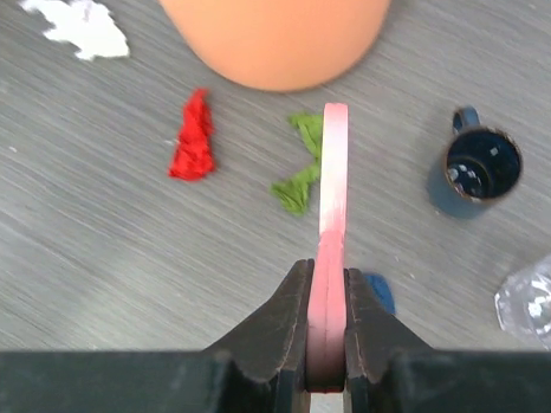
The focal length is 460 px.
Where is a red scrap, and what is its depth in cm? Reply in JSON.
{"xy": [190, 165], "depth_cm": 42.2}
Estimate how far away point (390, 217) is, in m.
0.43
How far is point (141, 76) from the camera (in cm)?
45.6
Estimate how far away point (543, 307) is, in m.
0.41
